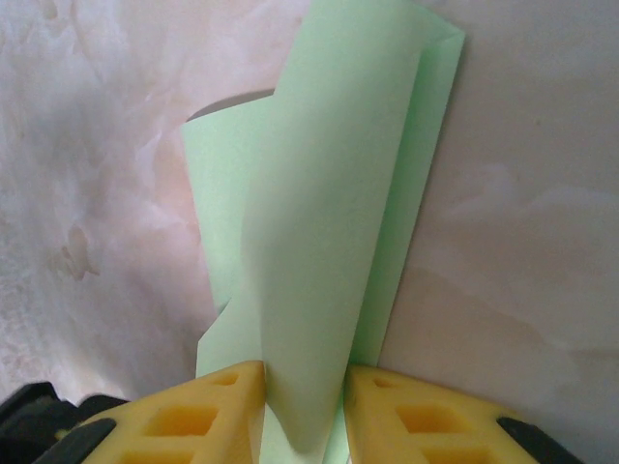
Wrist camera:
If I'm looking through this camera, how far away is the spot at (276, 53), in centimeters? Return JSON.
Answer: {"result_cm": 8.4}
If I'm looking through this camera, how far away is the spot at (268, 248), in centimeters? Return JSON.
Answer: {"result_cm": 8.6}
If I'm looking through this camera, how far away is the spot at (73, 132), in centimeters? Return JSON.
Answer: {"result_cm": 16.3}
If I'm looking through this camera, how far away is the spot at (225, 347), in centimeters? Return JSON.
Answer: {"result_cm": 11.7}
